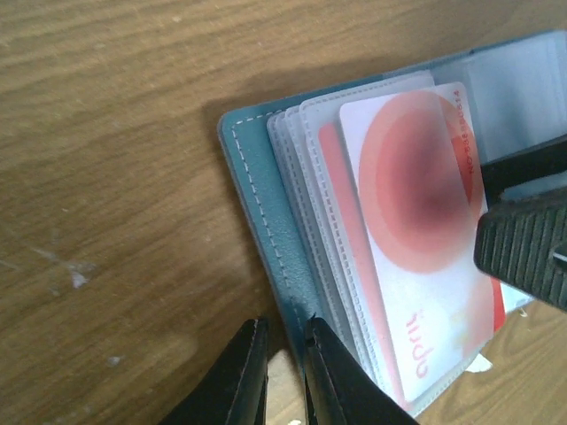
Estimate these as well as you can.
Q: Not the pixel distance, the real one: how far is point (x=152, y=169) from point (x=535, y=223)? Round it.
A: Approximately 9 cm.
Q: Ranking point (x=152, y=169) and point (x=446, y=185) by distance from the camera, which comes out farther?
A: Point (x=446, y=185), by depth.
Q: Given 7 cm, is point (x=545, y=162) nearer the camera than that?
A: nope
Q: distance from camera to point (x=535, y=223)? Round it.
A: Close to 7 cm.
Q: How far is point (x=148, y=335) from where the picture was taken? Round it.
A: It's roughly 9 cm from the lens.
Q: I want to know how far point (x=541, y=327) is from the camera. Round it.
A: 16 cm from the camera.
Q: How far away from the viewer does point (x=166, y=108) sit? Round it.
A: 9 cm or so.
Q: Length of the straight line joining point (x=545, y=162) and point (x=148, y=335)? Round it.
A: Around 13 cm, point to point.
